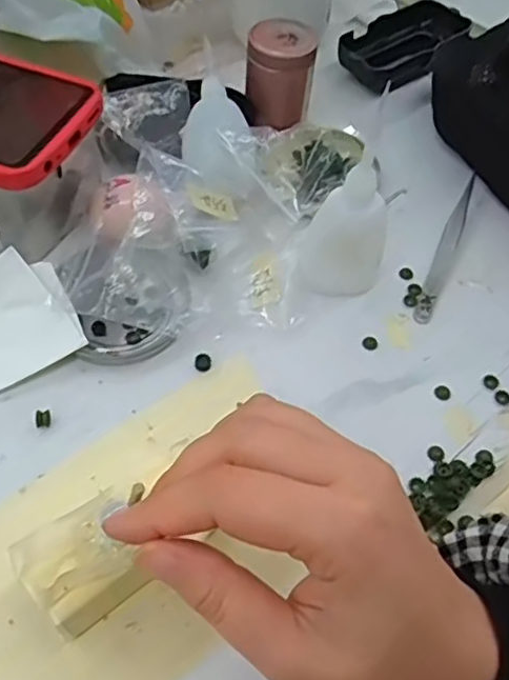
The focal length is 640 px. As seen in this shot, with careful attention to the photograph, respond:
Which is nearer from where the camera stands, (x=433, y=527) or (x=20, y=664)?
(x=20, y=664)

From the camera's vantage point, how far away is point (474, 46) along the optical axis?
16.11 inches

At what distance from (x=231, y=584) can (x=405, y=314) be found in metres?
0.216

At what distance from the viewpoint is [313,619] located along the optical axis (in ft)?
0.637

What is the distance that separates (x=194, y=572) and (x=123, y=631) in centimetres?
9.6

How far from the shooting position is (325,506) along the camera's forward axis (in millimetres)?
183

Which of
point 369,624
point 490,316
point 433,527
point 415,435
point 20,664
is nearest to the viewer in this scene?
point 369,624

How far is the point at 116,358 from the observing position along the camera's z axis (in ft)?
1.109

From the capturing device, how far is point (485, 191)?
1.390 ft

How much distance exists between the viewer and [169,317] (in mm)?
349

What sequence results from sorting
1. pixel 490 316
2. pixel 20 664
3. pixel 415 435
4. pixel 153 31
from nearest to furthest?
pixel 20 664
pixel 415 435
pixel 490 316
pixel 153 31

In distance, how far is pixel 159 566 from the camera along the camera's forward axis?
193 mm

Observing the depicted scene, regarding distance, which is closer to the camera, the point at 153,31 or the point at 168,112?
the point at 168,112

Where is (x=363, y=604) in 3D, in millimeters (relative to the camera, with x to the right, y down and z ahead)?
(31, 76, 183)

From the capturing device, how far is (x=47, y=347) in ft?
1.081

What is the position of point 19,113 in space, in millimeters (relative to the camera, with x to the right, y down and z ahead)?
(-166, -160, 451)

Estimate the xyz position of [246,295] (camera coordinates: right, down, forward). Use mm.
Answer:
(-5, -26, 365)

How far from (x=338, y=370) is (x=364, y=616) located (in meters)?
0.171

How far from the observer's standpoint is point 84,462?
1.009 feet

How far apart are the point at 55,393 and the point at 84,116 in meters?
0.141

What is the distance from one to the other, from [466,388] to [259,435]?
176mm

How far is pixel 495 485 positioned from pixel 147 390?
179 millimetres

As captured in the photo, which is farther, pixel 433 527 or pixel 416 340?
pixel 416 340
